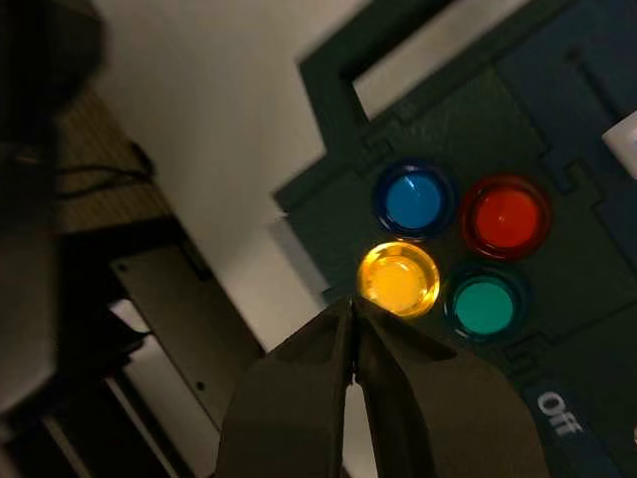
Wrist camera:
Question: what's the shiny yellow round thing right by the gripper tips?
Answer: a yellow button

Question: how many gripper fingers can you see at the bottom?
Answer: there are two gripper fingers.

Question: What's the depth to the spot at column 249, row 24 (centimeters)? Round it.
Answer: about 20 centimeters

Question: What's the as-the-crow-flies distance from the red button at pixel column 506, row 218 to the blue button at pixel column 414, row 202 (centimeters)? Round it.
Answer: about 3 centimeters

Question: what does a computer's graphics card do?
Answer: it handles drawing the images that show up on the screen.

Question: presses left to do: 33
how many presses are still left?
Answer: 33 presses

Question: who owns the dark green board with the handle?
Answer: i can't tell who owns it from a photo.

